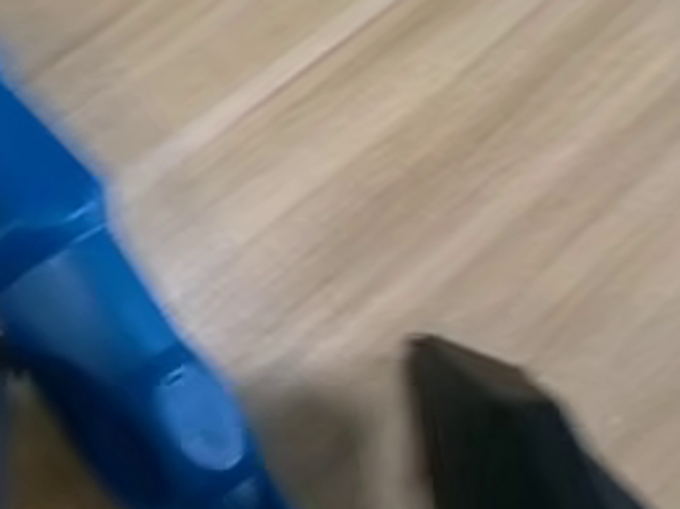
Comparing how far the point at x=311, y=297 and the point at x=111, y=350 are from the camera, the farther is the point at x=311, y=297.
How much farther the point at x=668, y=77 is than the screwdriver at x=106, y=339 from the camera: 4.1 cm.
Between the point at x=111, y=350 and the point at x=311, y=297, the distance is 3.5 cm.
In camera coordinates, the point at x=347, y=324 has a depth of 14.9 cm.
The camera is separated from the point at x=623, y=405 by 15.4 cm.
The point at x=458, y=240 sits 15.4 cm from the camera.
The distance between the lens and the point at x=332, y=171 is 15.4 cm.
